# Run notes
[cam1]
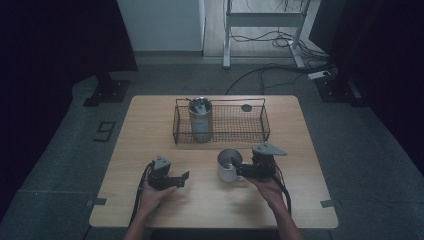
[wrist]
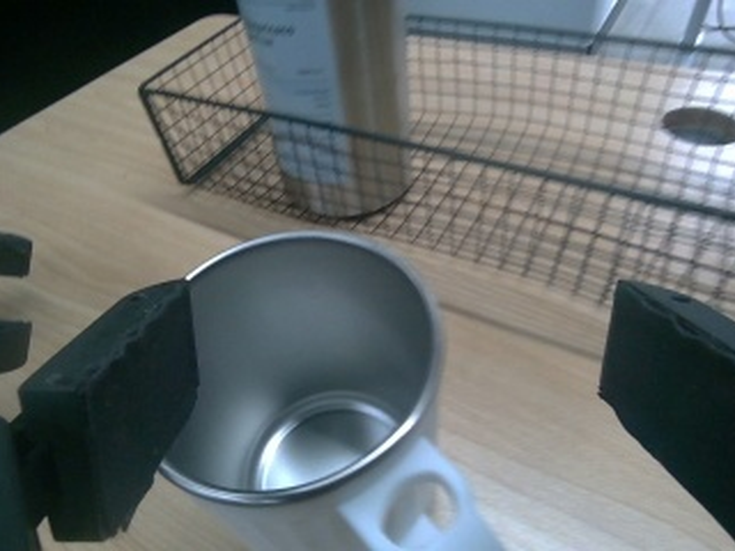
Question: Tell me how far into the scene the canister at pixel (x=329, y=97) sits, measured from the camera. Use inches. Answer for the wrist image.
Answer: That's 10 in.

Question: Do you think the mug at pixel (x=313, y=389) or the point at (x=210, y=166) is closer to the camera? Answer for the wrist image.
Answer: The mug at pixel (x=313, y=389).

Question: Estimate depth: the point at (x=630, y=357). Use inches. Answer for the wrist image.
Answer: I'd estimate 3 in.

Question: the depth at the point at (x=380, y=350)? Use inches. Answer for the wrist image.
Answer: Somewhere near 8 in.

